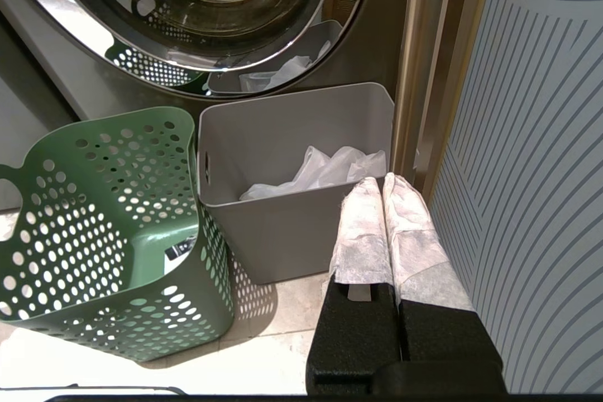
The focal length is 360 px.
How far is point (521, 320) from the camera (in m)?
0.289
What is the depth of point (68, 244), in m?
0.633
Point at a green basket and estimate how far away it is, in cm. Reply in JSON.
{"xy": [113, 213], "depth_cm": 76.6}
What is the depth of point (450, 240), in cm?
43.2
